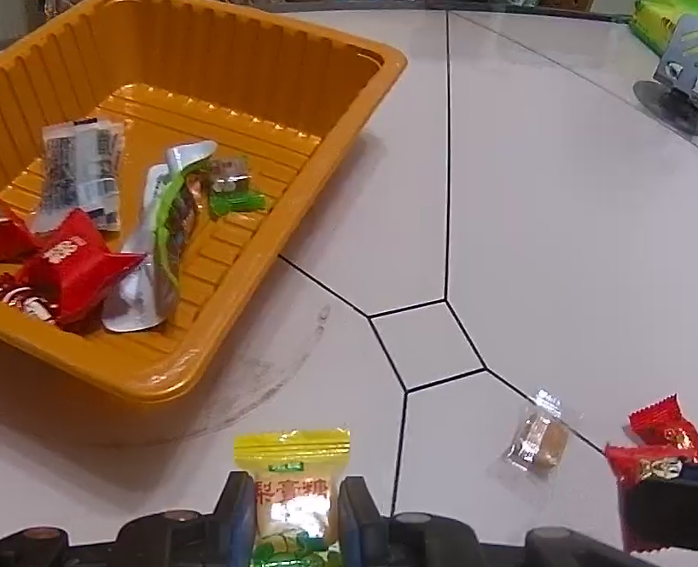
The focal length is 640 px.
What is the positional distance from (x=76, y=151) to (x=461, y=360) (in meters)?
0.23

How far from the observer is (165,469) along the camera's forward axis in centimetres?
24.5

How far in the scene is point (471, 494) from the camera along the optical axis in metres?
0.26

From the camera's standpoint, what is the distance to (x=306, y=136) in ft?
1.32

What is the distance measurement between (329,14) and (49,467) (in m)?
0.46

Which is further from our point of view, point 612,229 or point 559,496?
point 612,229

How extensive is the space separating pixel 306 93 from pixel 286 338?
0.565 ft

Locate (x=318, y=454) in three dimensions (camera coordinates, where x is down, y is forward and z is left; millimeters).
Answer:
(46, 166, 8)

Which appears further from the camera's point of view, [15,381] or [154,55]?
[154,55]

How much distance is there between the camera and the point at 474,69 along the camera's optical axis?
0.52 metres

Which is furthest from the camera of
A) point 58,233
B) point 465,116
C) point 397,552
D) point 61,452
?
point 465,116

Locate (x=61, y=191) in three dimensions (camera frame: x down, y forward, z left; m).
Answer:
(-0.050, 0.305, 0.148)

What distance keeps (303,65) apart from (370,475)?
25.1 cm

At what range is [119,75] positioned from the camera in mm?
406

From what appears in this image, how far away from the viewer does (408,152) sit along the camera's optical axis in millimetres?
414

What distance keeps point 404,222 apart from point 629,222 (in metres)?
0.17

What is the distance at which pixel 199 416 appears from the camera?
26.3cm

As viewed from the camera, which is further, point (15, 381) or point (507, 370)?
point (507, 370)

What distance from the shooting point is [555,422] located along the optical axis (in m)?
0.28

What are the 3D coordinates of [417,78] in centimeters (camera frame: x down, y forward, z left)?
(-16.3, 48.7, -5.6)

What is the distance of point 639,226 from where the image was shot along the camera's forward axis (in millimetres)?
409

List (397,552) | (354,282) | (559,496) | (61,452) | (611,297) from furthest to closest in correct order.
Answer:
1. (611,297)
2. (354,282)
3. (559,496)
4. (61,452)
5. (397,552)

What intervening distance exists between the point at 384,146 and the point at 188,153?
14.1cm
